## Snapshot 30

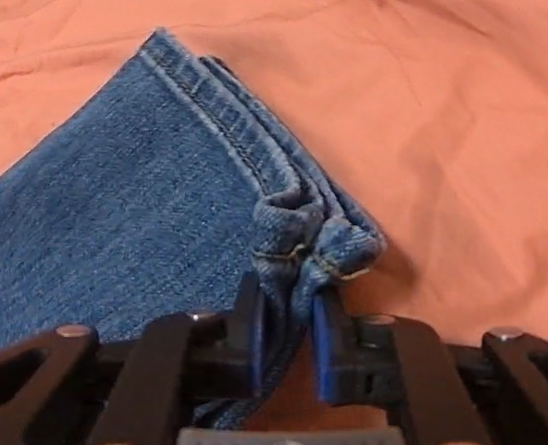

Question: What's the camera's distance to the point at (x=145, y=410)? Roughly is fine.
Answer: 3 in

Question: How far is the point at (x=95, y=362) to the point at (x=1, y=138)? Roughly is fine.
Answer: 11 in

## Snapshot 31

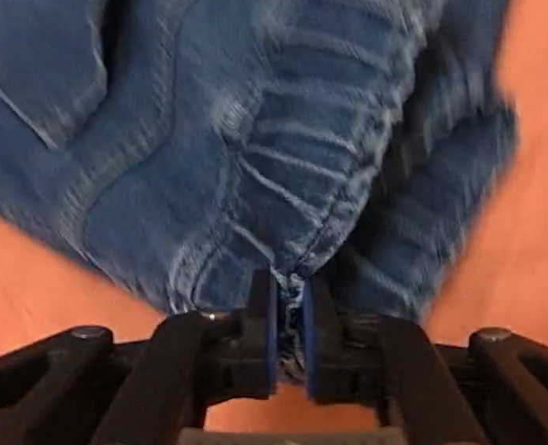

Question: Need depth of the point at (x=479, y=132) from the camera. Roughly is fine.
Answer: 8 in

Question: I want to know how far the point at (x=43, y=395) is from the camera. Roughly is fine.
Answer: 3 in

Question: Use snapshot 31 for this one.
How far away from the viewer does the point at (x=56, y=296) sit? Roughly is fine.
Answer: 10 in

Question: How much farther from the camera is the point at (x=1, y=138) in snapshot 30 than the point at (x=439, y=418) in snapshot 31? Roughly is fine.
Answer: 10 in

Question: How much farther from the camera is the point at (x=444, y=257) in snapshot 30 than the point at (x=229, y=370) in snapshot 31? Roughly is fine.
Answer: 3 in

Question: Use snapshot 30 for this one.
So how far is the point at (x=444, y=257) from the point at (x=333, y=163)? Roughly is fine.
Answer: 2 in

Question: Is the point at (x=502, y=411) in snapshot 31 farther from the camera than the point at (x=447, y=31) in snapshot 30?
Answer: Nope

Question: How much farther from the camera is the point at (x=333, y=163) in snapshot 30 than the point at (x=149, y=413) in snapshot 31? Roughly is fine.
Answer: 5 in

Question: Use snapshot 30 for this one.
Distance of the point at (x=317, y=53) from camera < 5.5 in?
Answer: Nope

